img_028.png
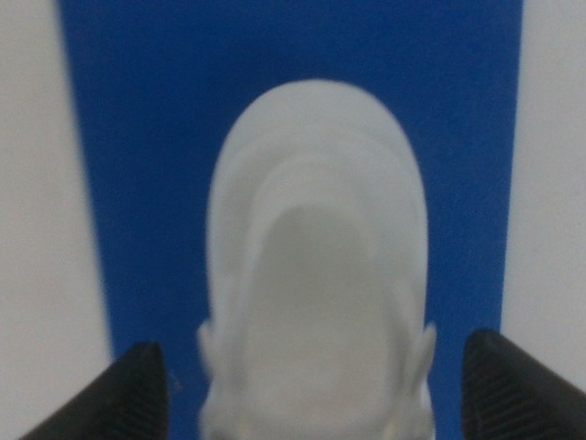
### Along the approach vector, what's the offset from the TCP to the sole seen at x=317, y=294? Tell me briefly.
The sole seen at x=317, y=294: 1.8 inches.

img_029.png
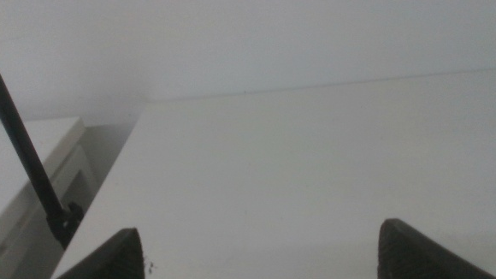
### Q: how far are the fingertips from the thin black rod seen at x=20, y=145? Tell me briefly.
It measures 16.9 inches.

